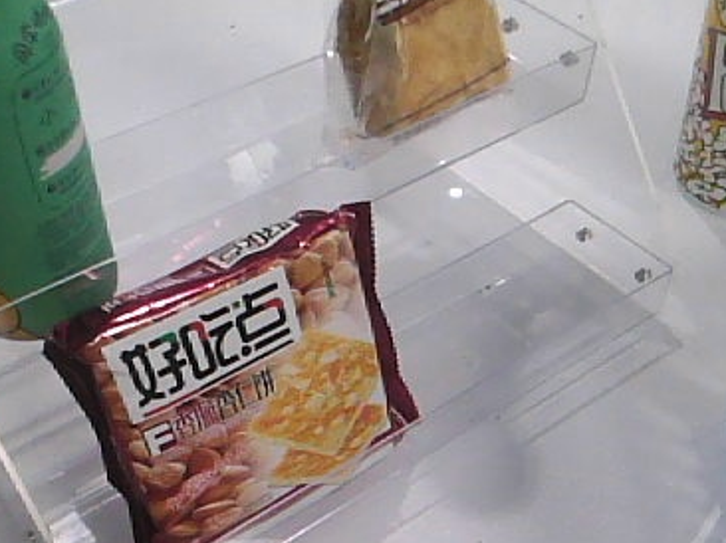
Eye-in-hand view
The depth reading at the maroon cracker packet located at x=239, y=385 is 0.394 metres.
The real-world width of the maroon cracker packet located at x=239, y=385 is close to 0.136 metres.
